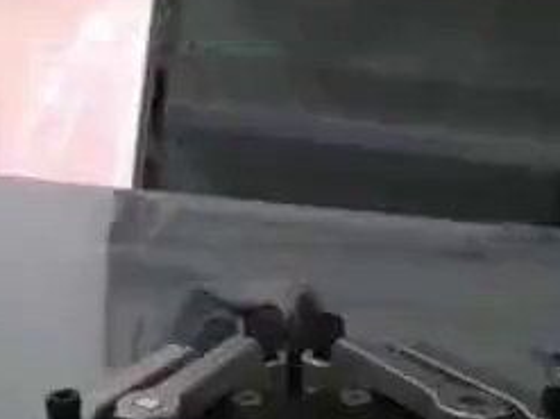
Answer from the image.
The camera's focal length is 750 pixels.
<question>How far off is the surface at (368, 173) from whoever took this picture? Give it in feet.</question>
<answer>Approximately 5.2 feet.</answer>
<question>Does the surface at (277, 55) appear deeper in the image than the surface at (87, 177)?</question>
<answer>No.</answer>
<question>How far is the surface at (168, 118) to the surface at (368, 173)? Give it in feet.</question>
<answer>Approximately 1.9 feet.</answer>
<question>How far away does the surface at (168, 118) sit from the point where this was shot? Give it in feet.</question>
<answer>Approximately 3.7 feet.</answer>
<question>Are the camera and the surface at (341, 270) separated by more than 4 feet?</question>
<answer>No.</answer>
